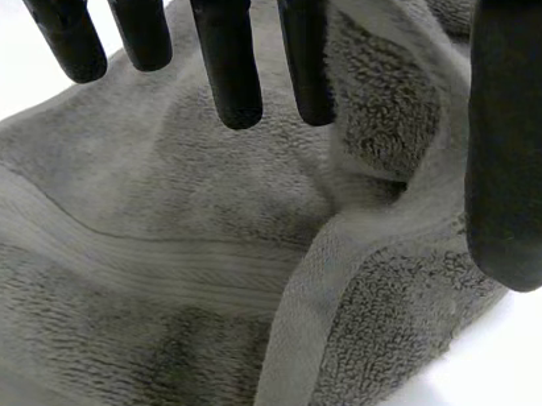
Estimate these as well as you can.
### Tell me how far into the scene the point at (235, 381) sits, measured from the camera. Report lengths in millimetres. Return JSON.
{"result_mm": 187}

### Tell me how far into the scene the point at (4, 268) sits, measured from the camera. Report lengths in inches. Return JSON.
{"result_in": 9.3}

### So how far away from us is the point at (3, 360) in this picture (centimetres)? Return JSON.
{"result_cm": 21.5}

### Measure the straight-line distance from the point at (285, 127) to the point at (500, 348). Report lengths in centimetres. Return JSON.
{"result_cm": 13.9}

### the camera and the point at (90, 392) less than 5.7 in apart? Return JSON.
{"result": false}

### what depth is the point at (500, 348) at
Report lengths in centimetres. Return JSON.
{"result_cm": 17.7}

